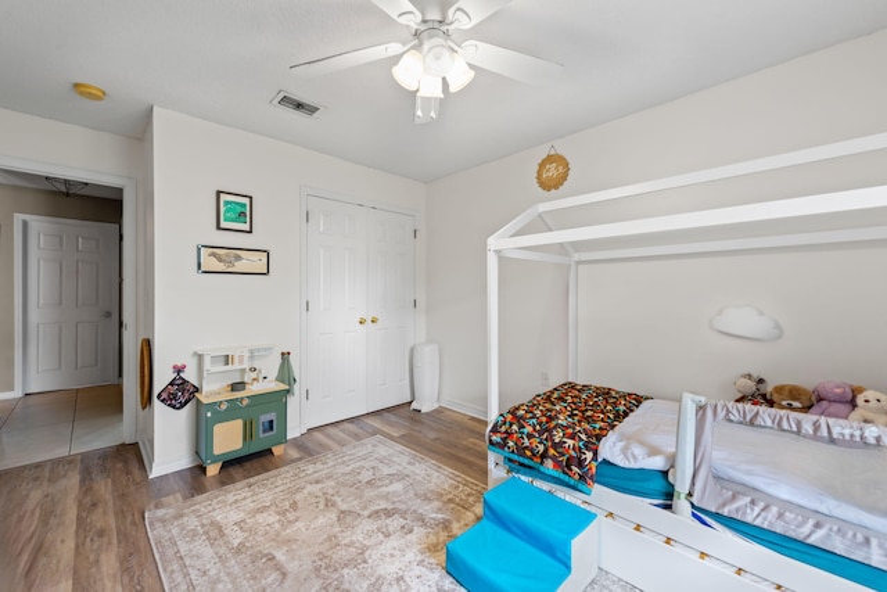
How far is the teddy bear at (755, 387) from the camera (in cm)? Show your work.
Edges: (734, 401), (770, 401)
Real size ≈ 20.3 cm
Apparent size = 770 - 734 = 36 px
Focal length ≈ 380 px
Distance = focal length × real size / apparent size = 380 × 20.3 / 36 = 214.3 cm
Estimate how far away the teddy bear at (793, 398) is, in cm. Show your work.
Edges: (768, 393), (814, 401)
Real size ≈ 23.8 cm
Apparent size = √((814 - 768)² + (401 - 393)²) = 47 px
Distance = focal length × real size / apparent size = 380 × 23.8 / 47 = 192.4 cm
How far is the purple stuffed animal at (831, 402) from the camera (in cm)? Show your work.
Edges: (812, 398), (855, 398)
Real size ≈ 19.9 cm
Apparent size = 855 - 812 = 43 px
Distance = focal length × real size / apparent size = 380 × 19.9 / 43 = 175.9 cm
